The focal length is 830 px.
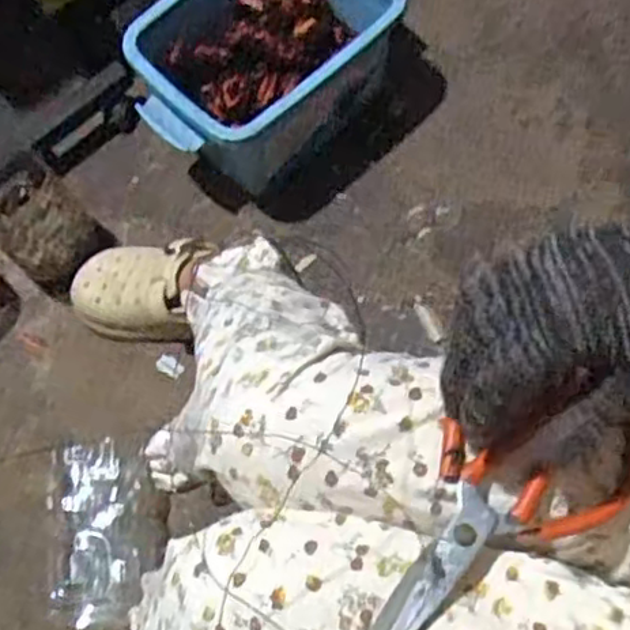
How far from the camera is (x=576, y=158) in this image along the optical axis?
37.48 inches

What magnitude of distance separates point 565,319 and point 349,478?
0.519 ft

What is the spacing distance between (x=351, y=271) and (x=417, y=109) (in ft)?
0.67

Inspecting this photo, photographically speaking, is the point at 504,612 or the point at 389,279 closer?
the point at 504,612

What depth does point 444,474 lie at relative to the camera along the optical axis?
0.45m

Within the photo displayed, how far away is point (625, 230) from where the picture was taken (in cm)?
38.8

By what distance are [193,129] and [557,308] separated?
582mm

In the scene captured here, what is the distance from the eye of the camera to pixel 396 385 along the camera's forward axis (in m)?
0.47

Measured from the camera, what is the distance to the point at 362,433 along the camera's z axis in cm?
45.6

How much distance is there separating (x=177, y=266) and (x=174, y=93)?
0.17 metres

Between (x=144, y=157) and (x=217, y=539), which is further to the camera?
(x=144, y=157)

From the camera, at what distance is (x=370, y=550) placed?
443 millimetres

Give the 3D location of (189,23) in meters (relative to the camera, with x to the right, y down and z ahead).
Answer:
(-0.128, -0.298, 0.880)

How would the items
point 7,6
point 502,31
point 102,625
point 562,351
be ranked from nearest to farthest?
point 562,351 < point 102,625 < point 7,6 < point 502,31

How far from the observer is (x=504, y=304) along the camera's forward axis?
1.270 ft

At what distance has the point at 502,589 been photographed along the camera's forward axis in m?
0.43

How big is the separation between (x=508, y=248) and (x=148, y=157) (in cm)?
43.1

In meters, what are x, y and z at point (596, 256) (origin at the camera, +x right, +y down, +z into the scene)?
(0.128, -0.027, 0.373)

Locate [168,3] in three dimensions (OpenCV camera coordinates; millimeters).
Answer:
(-146, -311, 860)

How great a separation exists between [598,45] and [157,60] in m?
0.52

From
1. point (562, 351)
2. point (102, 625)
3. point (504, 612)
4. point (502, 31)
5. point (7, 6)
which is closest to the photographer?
point (562, 351)

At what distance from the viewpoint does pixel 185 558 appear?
0.45 m

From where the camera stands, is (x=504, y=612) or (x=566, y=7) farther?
(x=566, y=7)
